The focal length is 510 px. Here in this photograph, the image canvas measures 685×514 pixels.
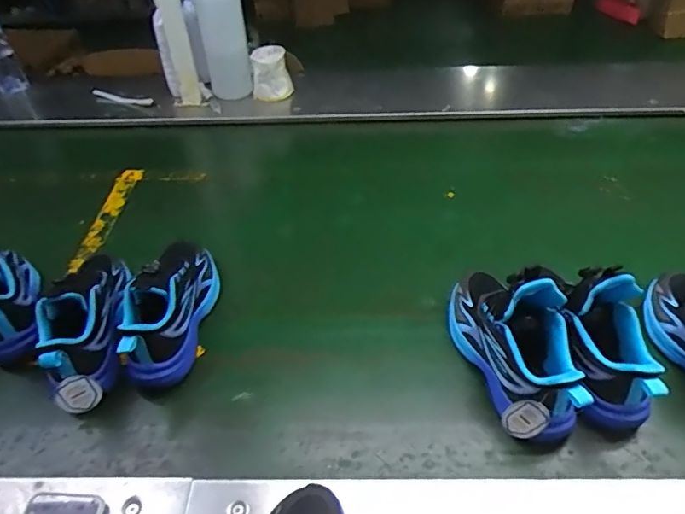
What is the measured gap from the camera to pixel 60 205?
3.330 ft

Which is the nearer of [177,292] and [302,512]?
[302,512]

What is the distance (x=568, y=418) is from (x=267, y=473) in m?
0.33

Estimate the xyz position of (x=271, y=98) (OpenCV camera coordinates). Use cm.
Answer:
(-16.1, -36.1, 116.9)

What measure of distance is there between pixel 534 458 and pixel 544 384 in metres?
0.10

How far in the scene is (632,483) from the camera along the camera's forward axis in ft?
1.72

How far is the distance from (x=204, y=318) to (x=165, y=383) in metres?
0.11

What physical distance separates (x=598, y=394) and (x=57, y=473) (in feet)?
1.98

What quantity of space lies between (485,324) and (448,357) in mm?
86

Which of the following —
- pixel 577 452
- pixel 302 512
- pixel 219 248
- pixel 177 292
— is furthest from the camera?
pixel 219 248

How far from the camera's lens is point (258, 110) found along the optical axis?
116.6 centimetres

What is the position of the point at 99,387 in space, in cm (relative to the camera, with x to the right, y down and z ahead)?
(-28.8, 15.4, 60.7)

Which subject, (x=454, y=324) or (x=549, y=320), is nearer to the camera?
(x=549, y=320)

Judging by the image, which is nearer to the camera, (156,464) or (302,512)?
(302,512)

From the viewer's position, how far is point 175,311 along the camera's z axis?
2.044 ft

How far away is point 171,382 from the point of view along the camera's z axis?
2.064 feet

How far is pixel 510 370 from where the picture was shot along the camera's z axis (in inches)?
22.41

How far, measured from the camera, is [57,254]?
1.04 m

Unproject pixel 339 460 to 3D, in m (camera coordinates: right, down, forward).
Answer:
(-0.003, 0.226, 0.570)

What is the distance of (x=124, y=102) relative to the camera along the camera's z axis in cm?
113.9

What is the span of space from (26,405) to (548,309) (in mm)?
653

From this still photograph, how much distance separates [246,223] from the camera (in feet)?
2.83

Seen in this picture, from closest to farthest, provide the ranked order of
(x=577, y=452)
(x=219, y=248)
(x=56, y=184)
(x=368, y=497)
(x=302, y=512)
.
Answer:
(x=302, y=512)
(x=368, y=497)
(x=577, y=452)
(x=219, y=248)
(x=56, y=184)
